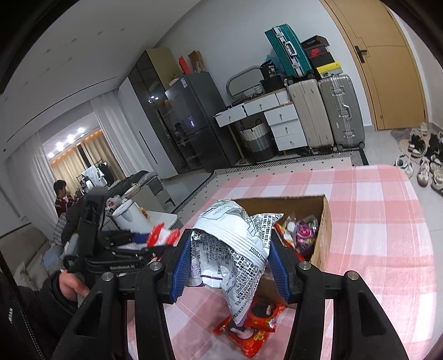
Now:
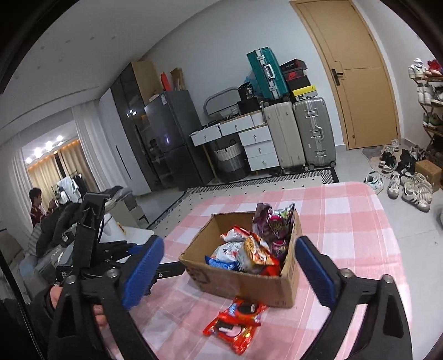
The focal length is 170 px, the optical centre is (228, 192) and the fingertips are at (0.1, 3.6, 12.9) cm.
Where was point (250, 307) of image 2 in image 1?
[266, 309]
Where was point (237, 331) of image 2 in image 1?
[249, 334]
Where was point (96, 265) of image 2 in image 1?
[98, 253]
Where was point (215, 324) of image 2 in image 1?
[227, 323]
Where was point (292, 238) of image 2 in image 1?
[321, 229]
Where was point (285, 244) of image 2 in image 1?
[312, 235]
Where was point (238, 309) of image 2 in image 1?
[252, 310]
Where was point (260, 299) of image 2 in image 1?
[279, 299]
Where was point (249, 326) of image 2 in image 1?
[262, 330]
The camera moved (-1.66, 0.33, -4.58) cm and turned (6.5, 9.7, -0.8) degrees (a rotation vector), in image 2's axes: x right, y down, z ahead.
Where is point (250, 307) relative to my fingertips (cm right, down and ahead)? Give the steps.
In image 1: (266, 309)
Lens distortion: noticeable, but triangulation still works here
With the camera's turn undone = (266, 309) rotated by (-6.5, -9.7, 0.8) degrees = (237, 337)
Parallax in y = 337 − 307 = 30 px
Pixels from centre = 337 − 192 = 145 px
Depth = (focal length × move down − pixels from centre × move ahead) / parallax = (170 × 0.33 − 145 × (-4.58)) / 30 = (56.1 − (-664.1)) / 30 = 720.2 / 30 = 24.0 cm
Right of the camera ≈ 3.7 cm
Down from the camera ≈ 19.7 cm
From the fingertips = (right, down, depth) − fingertips = (3.7, 19.7, 24.0) − (0.1, 3.6, 12.9) = (3.6, 16.1, 11.1) cm
Between the fingers? no
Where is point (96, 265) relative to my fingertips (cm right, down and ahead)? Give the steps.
In image 1: (98, 253)
Lens distortion: too large to triangulate
Depth by eye ≈ 13.1 cm
Right of the camera ≈ -14.6 cm
Down from the camera ≈ 8.0 cm
From the fingertips = (right, down, depth) − fingertips = (-14.6, 8.0, 13.1) − (0.1, 3.6, 12.9) = (-14.7, 4.4, 0.2) cm
Between the fingers? no
